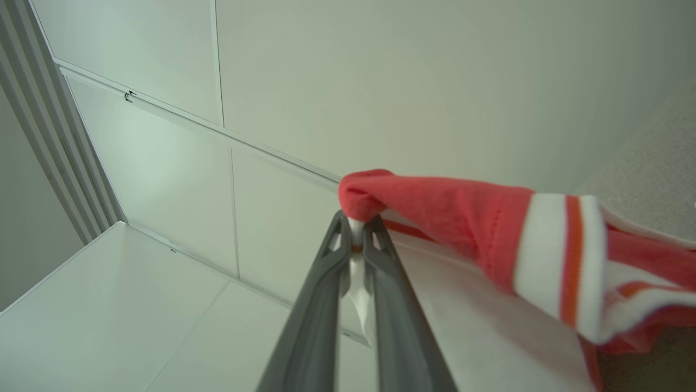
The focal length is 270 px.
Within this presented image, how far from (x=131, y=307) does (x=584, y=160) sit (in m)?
1.808

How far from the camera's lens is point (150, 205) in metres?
1.309

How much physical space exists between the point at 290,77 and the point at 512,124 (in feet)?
1.829

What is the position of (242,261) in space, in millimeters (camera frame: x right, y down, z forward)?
(-506, 325, 1295)

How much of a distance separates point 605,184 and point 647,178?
5.8 cm

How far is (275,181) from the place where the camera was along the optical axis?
92.5 centimetres

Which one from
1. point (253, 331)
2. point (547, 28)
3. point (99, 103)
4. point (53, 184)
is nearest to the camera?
point (547, 28)

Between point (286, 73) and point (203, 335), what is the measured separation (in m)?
1.218

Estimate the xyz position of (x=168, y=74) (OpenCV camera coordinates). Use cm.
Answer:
(-55.9, -37.4, 82.3)

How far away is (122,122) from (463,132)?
123.6 centimetres

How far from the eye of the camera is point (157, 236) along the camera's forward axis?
145.8 cm

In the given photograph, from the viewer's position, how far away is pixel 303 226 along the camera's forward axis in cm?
100.7

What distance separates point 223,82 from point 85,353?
1.308 meters

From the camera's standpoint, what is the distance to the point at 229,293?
4.491ft

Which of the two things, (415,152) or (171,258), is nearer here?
(415,152)

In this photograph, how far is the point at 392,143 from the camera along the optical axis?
0.723 metres

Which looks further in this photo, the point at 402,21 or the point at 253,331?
the point at 253,331

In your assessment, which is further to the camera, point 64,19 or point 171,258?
point 171,258

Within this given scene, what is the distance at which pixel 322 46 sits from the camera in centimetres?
63.0

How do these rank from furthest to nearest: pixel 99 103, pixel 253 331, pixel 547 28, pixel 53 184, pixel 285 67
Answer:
pixel 53 184 → pixel 253 331 → pixel 99 103 → pixel 285 67 → pixel 547 28

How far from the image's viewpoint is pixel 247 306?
4.411 feet

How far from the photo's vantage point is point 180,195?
1.167 metres

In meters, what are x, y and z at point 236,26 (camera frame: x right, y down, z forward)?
(-0.280, -0.422, 0.666)
